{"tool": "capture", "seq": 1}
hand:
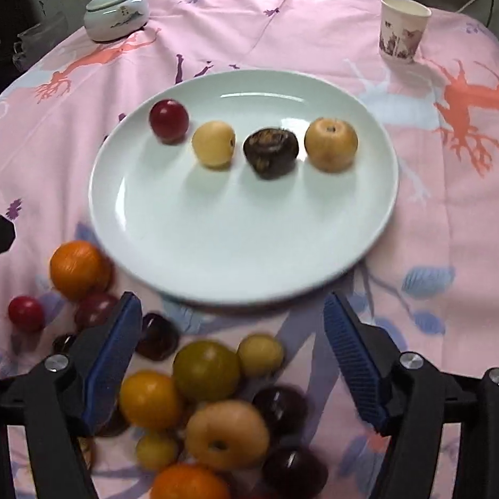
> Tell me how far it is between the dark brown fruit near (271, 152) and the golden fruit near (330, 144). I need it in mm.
Roughly 48 millimetres.
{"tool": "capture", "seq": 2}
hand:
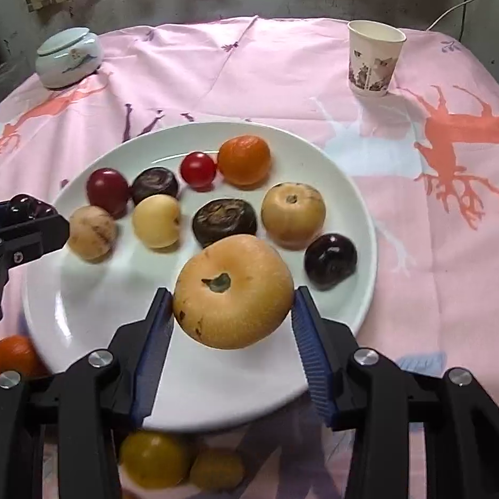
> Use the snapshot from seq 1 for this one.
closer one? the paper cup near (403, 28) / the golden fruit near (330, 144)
The golden fruit is nearer.
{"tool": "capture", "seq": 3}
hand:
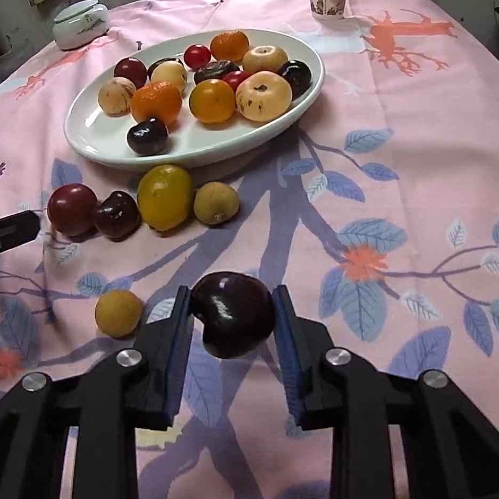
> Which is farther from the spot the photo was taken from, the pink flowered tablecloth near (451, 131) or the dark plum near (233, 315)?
The pink flowered tablecloth is further.
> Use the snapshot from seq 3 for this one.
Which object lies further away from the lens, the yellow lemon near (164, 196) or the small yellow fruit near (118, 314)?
My answer is the yellow lemon.
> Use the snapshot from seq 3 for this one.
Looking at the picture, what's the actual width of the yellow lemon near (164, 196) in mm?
Probably around 36 millimetres.
